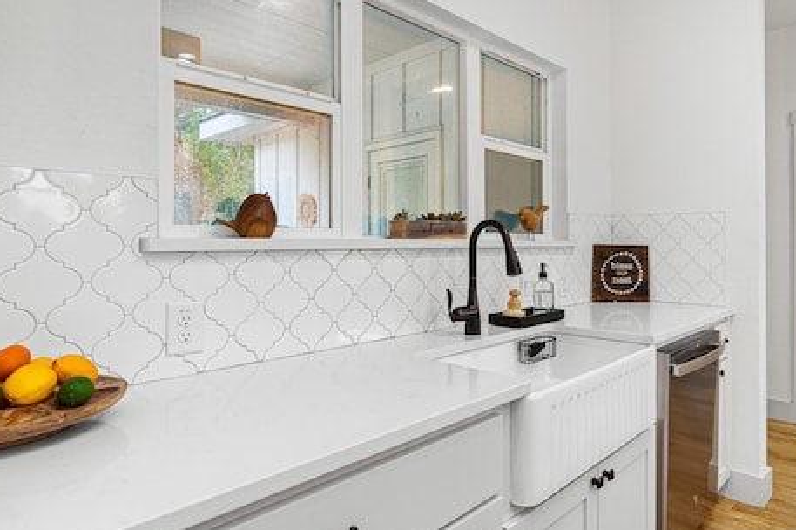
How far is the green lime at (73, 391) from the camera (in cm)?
89.8
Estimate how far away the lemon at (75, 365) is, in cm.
97.2
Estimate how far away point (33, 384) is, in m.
0.91
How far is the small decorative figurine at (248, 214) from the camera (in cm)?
145.1
